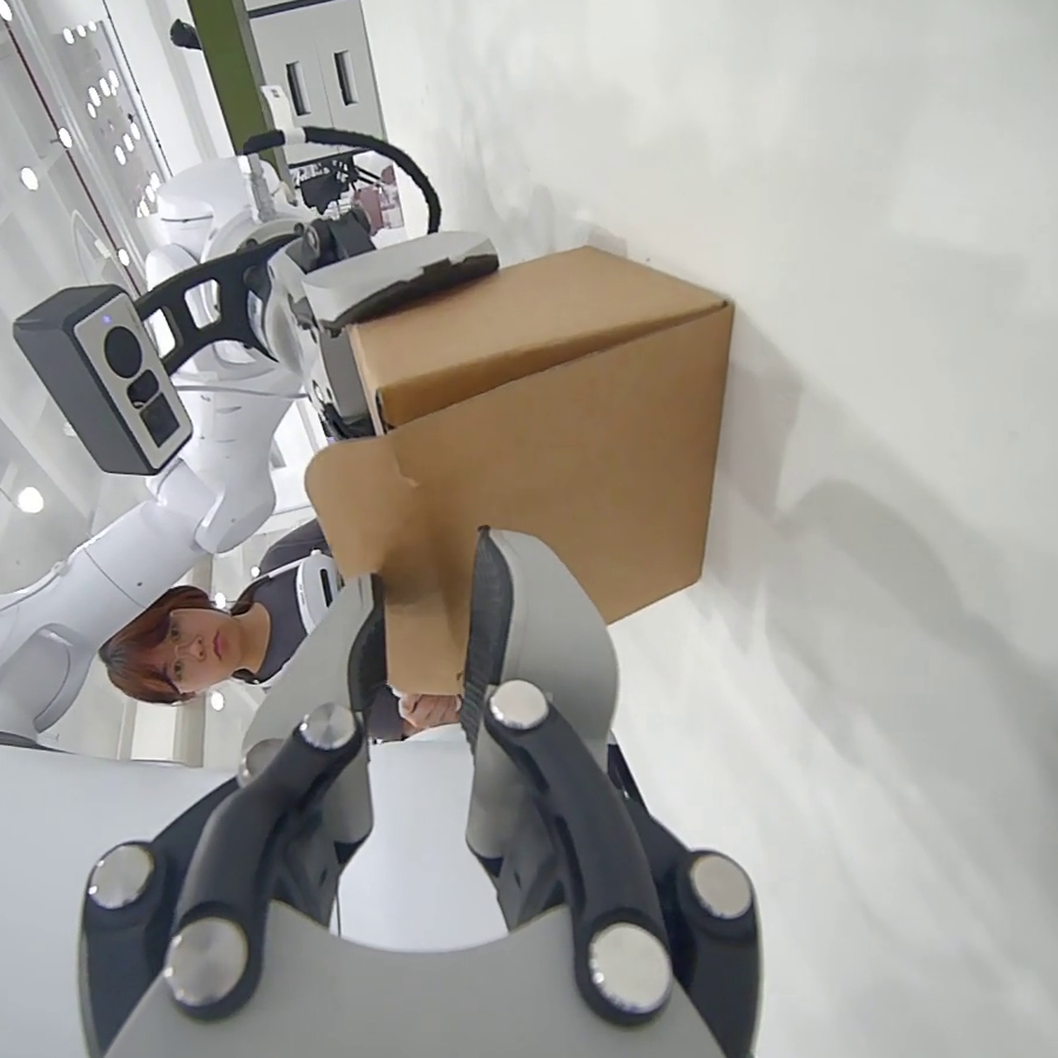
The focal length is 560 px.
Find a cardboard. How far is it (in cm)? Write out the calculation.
Location: (550, 399)
Edge pixels: (330, 542), (726, 366)
Apparent size = √((726 − 330)² + (542 − 366)²) = 433 px
True size ≈ 9.7 cm
Depth = focal length × true size / apparent size = 560 × 9.7 / 433 = 12.5 cm
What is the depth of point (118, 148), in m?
5.749
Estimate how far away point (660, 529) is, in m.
0.147
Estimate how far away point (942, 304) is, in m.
0.069
